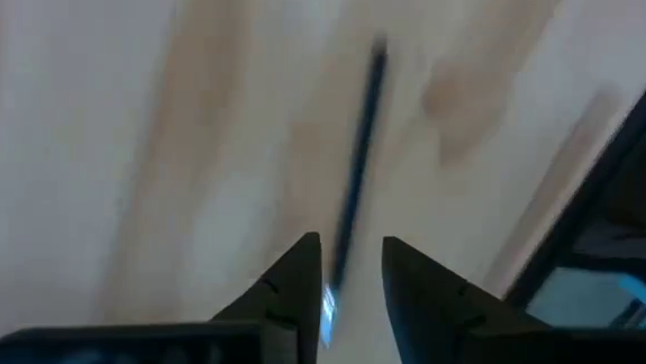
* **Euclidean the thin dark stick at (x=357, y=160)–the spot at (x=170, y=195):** 7.5 centimetres.
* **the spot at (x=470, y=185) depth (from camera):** 16.7 centimetres.
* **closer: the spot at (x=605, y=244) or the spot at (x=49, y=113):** The spot at (x=49, y=113).
